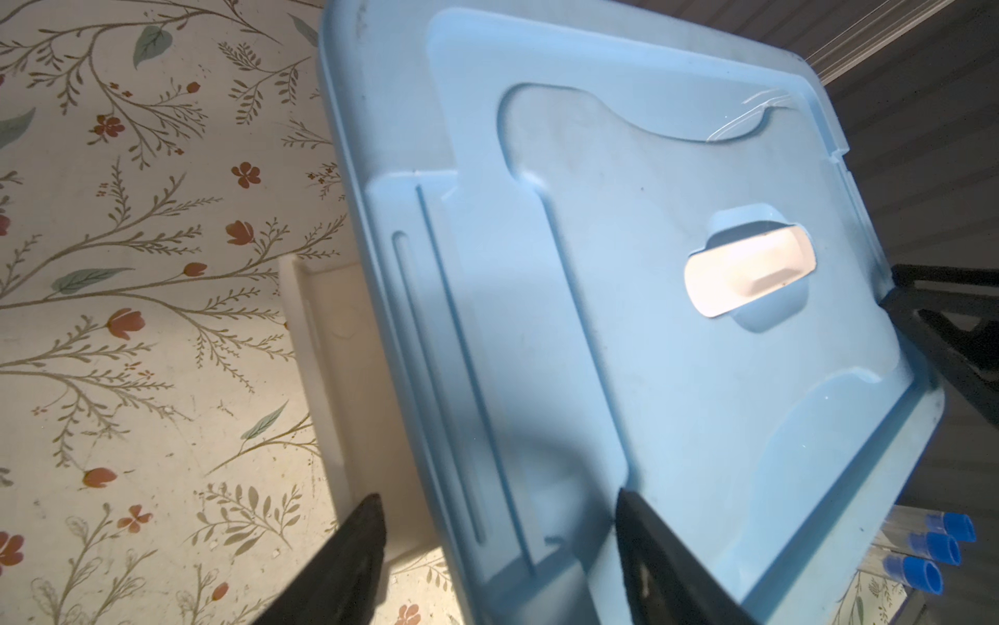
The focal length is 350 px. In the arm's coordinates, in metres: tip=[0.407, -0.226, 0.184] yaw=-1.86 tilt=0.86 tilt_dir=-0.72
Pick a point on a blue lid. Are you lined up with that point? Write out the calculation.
Blue lid: pixel (563, 144)
Where the gripper would land if it went straight down: (497, 515)
Error right in the picture ≈ 0.018 m
Error up in the picture ≈ 0.108 m
Picture right, in the arm's axes = (cos(yaw), sin(yaw)) = (cos(-1.86), sin(-1.86)) = (-0.285, -0.958)
Picture up, in the arm's axes = (-sin(yaw), cos(yaw)) = (0.958, -0.285)
Move = error right · picture right + error up · picture up = 0.018 · (-0.285, -0.958) + 0.108 · (0.958, -0.285) = (0.098, -0.048) m
Goal = tip + move = (0.407, -0.226) + (0.098, -0.048) = (0.505, -0.274) m
Distance to move = √(0.098² + (-0.048)²) = 0.109 m
Lined up (within 0.02 m)? 0.109 ≥ 0.02, so no
